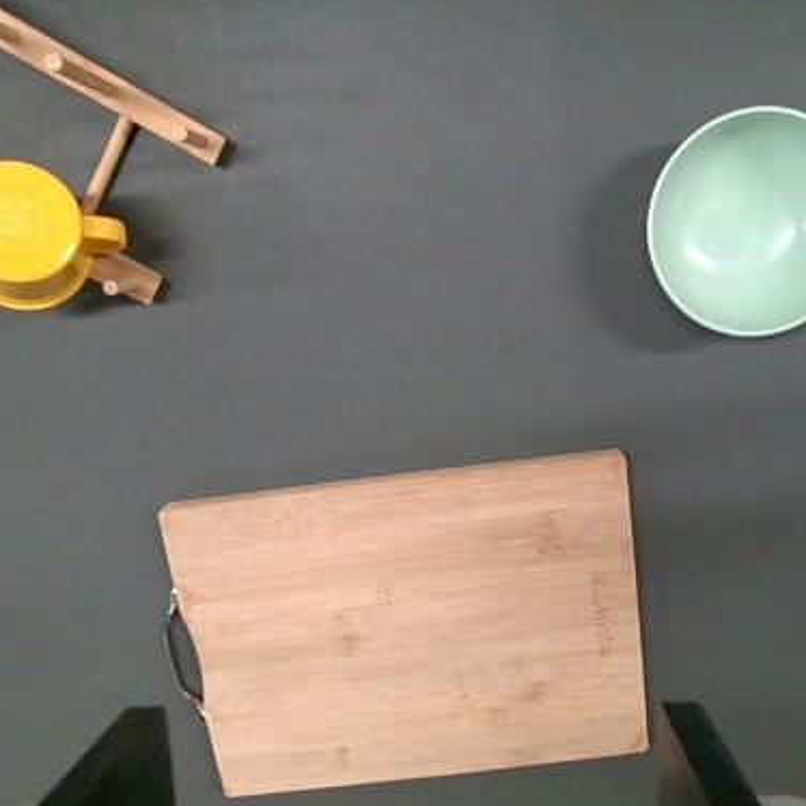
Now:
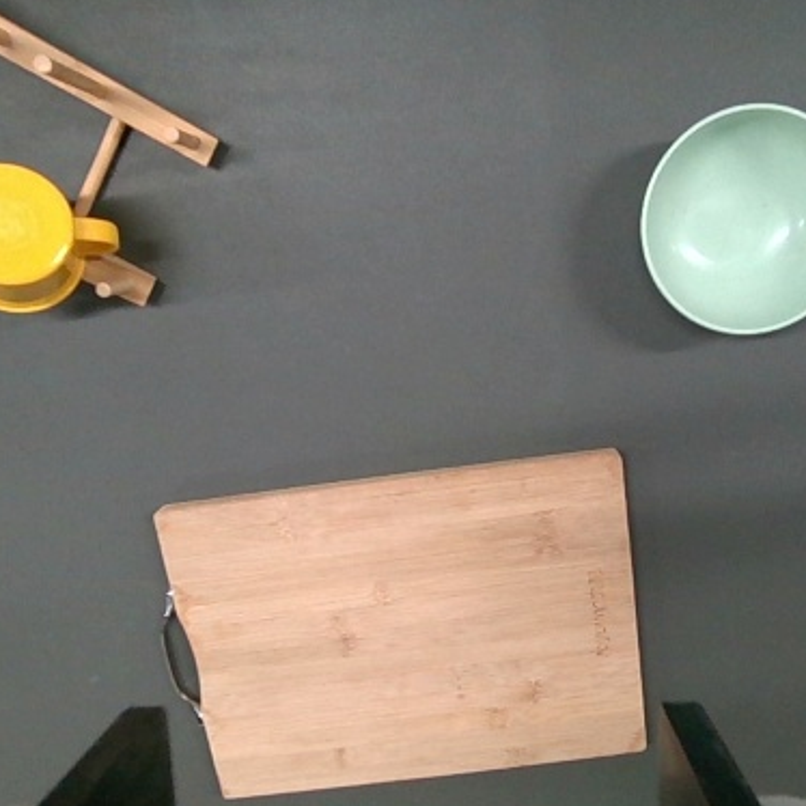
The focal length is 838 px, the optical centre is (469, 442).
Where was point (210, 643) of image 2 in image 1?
[212, 641]
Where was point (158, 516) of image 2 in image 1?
[162, 514]
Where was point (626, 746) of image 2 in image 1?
[627, 747]
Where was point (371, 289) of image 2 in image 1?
[377, 289]
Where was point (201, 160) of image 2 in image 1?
[208, 159]
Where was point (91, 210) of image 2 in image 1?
[98, 207]
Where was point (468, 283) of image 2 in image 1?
[474, 283]
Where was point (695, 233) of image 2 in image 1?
[700, 235]
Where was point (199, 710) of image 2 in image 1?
[202, 708]
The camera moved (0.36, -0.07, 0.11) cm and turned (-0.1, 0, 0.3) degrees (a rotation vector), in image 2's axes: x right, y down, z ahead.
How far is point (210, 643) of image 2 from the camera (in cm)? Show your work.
Same point in image 1: (212, 641)
Lens distortion: small
With the camera's turn undone = (212, 641) rotated by (0.1, 0, -0.3) degrees = (213, 641)
Parallax in x = 213 - 210 = 3 px, too small to triangulate
Depth by eye ≈ 61.5 cm
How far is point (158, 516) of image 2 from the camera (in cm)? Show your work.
Same point in image 1: (162, 514)
Lens distortion: small
With the camera's turn undone = (162, 514) rotated by (0.1, 0, -0.3) degrees = (162, 514)
Parallax in x = 162 - 158 = 4 px, too small to triangulate
Depth by eye ≈ 59.0 cm
